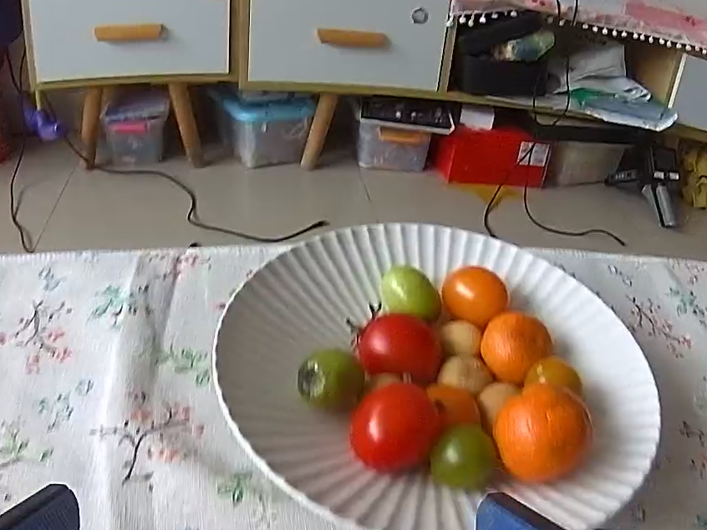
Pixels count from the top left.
1. Is the red tomato at pixel (396, 421) wider than a width of 2 cm? Reply YES or NO.
YES.
2. Consider the red tomato at pixel (396, 421). Is the white fluted paper plate at pixel (289, 312) to its right or its left in the image?
Left.
3. Is the green fruit at pixel (331, 379) too broad to fit between fingers with a 1.5 cm opening? Reply YES or NO.
YES.
4. Looking through the camera, how would the green fruit at pixel (331, 379) have to move, left/right, up/down and forward/back, to end up at the white fluted paper plate at pixel (289, 312)?
Left: 1.7 cm, up: 3.2 cm, forward: 5.0 cm.
5. To get the white fluted paper plate at pixel (289, 312) to the red tomato at pixel (396, 421), which way does it have to go in the frame: down or up?
Down.
